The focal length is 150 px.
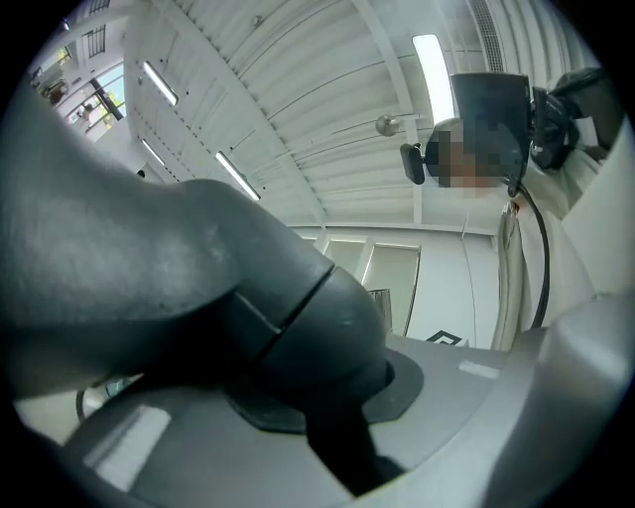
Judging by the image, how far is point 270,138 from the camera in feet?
5.741

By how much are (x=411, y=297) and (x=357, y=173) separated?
6.142ft

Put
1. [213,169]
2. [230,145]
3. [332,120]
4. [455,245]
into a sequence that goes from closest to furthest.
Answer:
[332,120] → [455,245] → [230,145] → [213,169]

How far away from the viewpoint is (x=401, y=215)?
2.166 metres

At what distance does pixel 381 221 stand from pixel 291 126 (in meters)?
1.938

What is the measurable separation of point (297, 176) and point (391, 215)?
1659mm

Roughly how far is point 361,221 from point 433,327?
6.174 feet

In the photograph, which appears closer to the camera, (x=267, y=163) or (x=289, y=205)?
(x=267, y=163)

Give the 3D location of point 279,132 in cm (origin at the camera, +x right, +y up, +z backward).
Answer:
(-51.9, 169.1, -174.9)

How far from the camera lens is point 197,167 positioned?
316.8 centimetres

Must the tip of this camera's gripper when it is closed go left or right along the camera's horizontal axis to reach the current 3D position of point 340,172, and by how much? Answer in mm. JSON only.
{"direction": "right", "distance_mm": 348}

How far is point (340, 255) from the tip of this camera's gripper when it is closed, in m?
2.631

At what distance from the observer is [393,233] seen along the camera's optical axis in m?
2.320

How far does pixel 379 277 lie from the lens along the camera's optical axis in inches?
85.84

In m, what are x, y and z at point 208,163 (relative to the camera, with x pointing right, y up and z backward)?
(-2.555, 2.126, -2.808)

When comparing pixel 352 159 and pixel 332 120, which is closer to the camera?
pixel 332 120

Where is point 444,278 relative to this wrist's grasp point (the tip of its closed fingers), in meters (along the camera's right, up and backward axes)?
(1.652, -0.284, -1.460)

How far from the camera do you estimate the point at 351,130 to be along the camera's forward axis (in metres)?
1.266

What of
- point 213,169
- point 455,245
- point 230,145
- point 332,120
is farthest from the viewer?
point 213,169

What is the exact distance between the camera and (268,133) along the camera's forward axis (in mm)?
1701

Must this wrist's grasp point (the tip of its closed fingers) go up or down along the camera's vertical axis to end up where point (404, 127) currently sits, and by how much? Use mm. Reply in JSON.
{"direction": "up", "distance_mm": 1318}

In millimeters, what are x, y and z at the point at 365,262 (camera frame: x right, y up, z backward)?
(800, -165, -2352)

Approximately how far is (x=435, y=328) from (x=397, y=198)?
5.893ft

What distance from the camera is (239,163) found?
254.3cm

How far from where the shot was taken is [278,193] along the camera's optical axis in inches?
117.61

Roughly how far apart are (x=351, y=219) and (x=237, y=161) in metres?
2.520
